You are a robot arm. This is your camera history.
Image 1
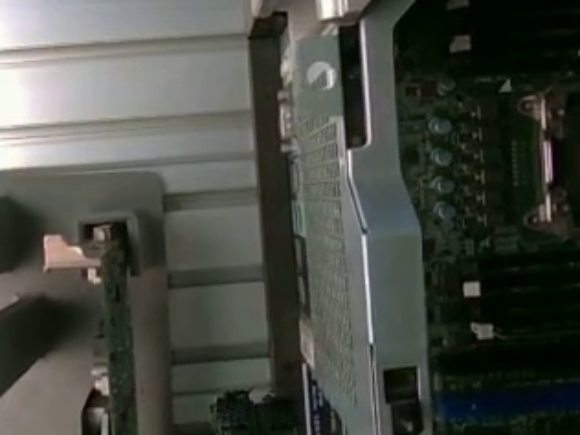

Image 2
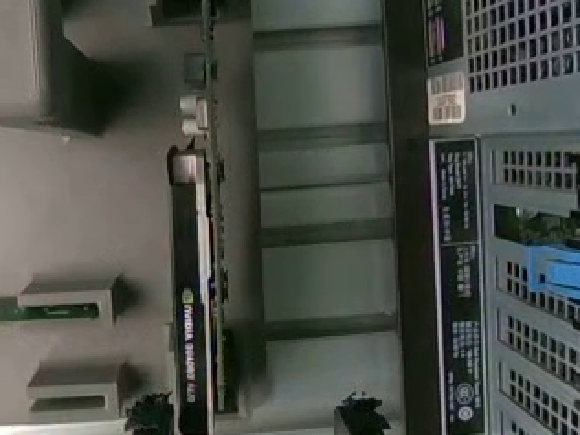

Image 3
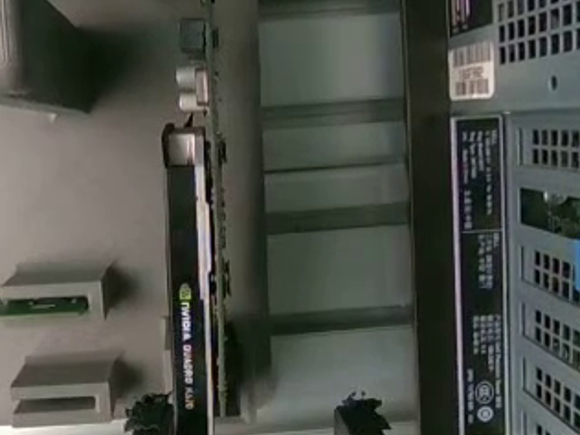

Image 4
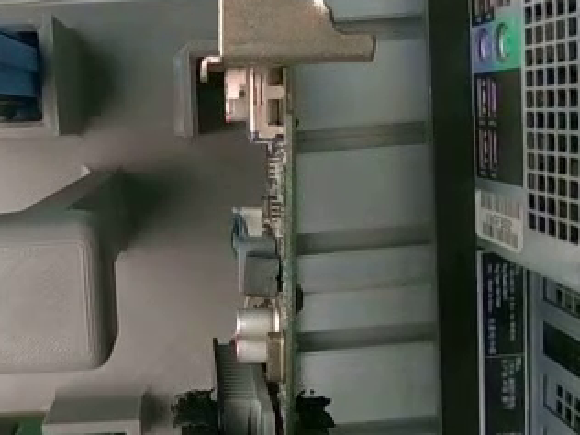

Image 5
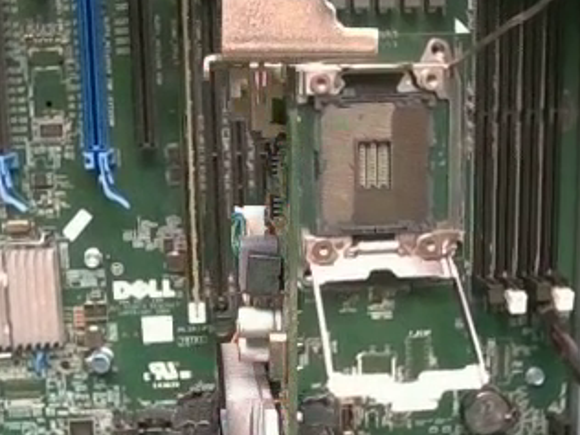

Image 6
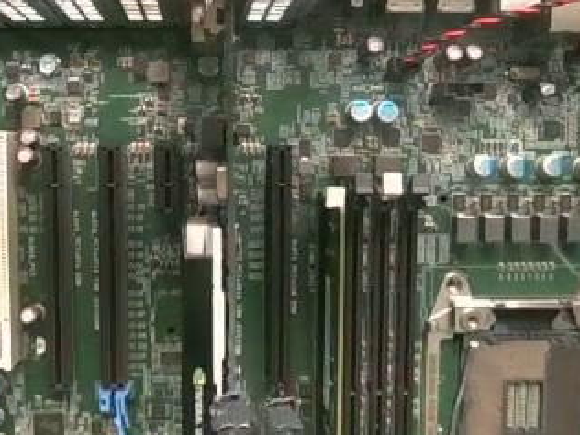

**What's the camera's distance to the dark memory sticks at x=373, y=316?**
0.28 meters

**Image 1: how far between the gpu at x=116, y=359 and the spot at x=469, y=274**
0.17 meters

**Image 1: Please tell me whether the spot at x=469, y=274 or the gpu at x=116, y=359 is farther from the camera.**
The spot at x=469, y=274

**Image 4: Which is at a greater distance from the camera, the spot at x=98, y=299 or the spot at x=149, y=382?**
The spot at x=149, y=382

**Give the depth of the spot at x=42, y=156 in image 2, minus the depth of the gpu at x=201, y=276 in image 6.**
0.08 meters

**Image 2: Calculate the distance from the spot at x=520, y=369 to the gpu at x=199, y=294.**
0.13 meters

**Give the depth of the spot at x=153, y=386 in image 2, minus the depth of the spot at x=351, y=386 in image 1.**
0.05 meters

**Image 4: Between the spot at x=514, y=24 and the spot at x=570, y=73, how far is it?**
0.04 meters

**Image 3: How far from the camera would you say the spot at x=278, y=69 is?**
0.27 meters

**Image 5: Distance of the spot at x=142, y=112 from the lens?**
0.29 meters

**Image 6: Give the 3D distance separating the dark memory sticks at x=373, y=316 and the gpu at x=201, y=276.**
0.10 meters

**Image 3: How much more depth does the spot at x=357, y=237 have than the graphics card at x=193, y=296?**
0.09 meters

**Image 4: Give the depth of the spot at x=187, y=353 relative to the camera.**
0.28 meters

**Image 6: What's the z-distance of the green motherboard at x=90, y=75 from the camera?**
0.26 meters

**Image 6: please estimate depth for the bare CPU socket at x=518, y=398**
0.29 meters

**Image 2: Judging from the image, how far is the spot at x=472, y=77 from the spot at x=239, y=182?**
0.10 meters

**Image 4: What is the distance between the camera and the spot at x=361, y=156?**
0.28 meters

